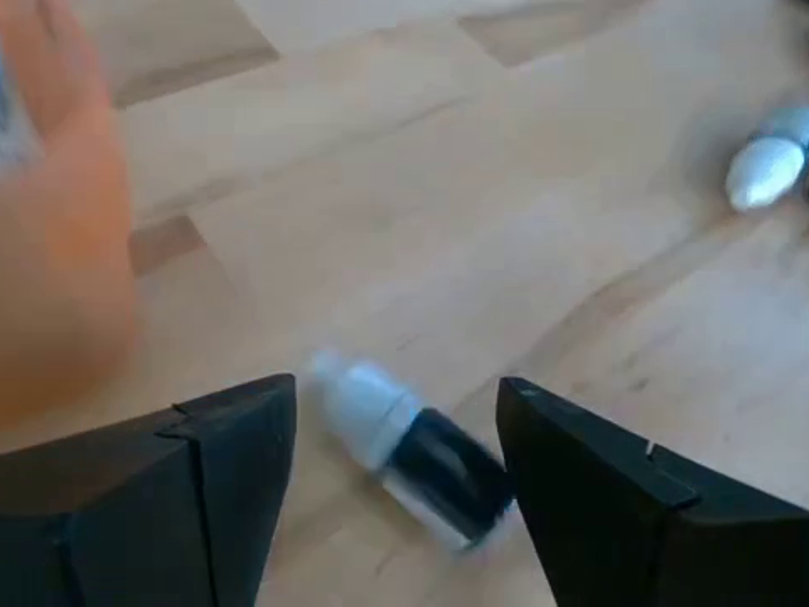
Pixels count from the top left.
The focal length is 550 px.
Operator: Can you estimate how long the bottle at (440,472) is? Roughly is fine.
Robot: Approx. 5 centimeters.
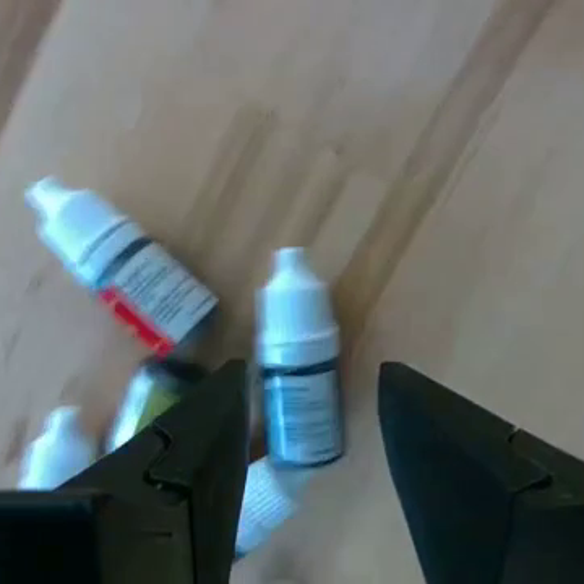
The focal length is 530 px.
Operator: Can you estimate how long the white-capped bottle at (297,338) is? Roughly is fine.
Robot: Approx. 5 centimeters.
